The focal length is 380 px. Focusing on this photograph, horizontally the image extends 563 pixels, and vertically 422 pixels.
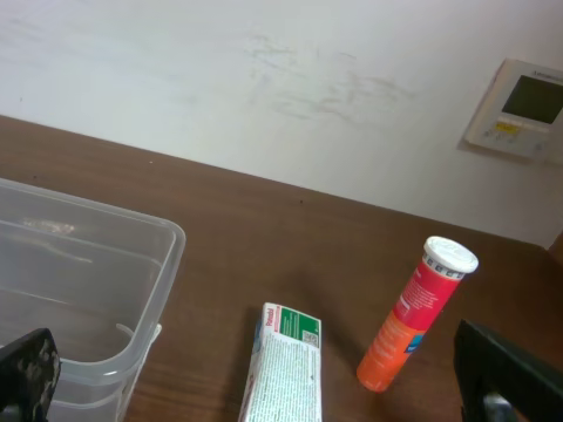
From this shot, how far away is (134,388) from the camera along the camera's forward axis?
0.253 m

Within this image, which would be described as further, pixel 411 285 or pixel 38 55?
pixel 38 55

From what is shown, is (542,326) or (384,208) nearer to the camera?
(542,326)

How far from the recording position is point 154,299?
0.655ft

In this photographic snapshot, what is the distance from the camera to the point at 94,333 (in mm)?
280

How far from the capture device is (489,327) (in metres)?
0.451

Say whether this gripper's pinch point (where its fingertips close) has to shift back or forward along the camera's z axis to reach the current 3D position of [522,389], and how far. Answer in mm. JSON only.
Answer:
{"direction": "back", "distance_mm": 23}

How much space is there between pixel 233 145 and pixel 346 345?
0.364 meters

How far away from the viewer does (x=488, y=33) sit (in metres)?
0.541

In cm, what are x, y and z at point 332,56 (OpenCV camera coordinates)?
(7.1, -21.9, 54.9)

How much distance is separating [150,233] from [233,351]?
0.124 metres

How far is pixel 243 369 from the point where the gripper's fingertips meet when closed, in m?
0.223

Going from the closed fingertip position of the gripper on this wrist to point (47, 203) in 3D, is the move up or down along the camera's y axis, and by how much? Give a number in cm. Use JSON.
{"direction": "up", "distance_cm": 4.0}

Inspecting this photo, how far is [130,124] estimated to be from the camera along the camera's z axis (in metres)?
0.582

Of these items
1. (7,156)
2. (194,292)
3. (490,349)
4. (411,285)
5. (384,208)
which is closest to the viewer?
(490,349)

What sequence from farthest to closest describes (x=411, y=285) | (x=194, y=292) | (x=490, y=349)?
(x=194, y=292) > (x=411, y=285) > (x=490, y=349)

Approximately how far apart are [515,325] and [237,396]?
362 millimetres

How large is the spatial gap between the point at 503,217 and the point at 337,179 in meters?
0.295

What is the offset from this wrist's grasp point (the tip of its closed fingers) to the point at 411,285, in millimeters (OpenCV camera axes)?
(101, 18, 186)

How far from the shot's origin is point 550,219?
69.2cm

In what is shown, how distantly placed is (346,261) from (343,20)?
32.6cm

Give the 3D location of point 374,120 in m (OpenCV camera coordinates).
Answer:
(0.140, -0.138, 0.595)

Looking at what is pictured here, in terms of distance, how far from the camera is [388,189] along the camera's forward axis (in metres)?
0.652

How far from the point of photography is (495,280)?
0.557 metres

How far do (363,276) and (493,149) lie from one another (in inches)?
12.84

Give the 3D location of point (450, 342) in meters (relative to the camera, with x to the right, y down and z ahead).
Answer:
(0.039, 0.030, 0.092)
